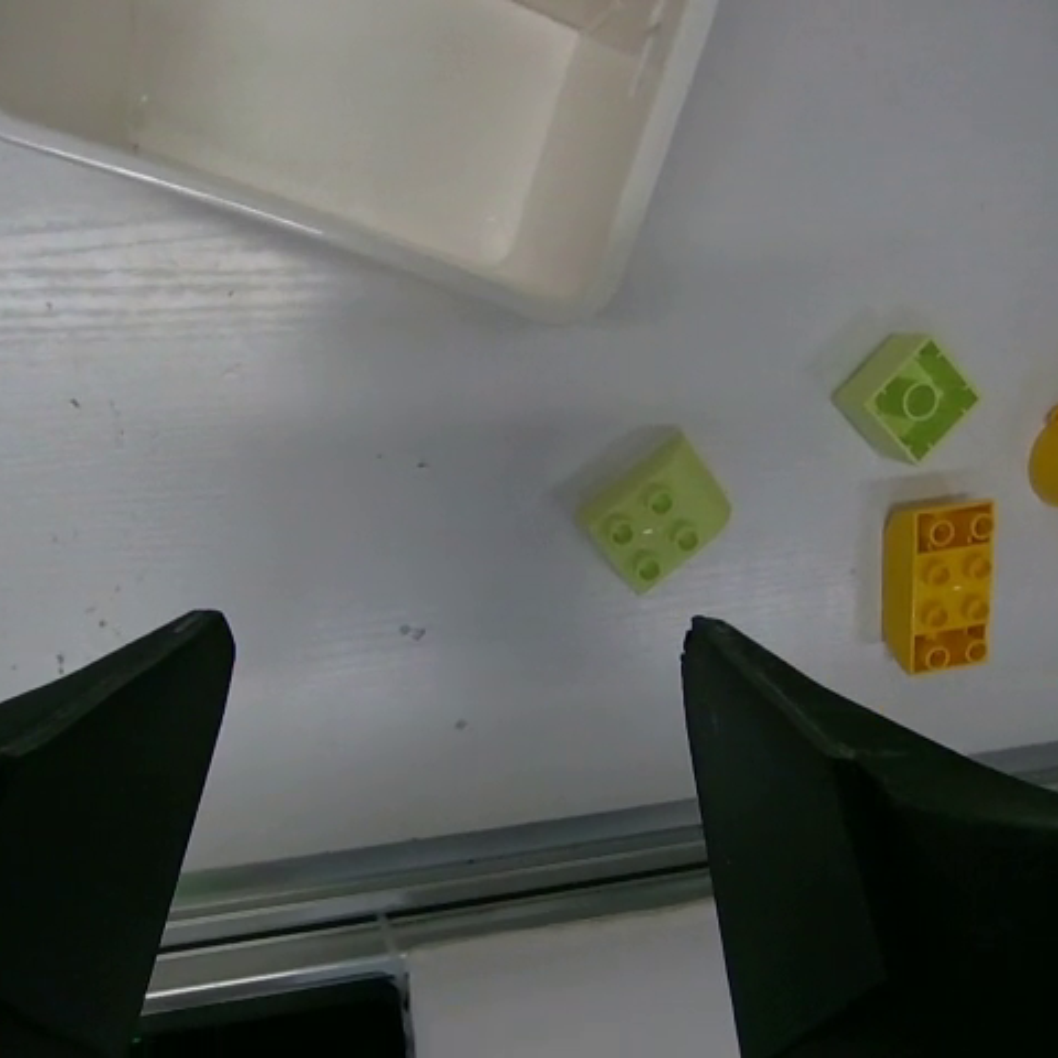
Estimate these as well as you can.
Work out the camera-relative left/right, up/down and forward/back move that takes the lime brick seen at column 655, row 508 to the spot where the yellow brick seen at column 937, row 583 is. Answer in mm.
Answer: right 105 millimetres, down 26 millimetres and forward 21 millimetres
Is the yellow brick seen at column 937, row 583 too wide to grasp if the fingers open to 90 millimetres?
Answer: no
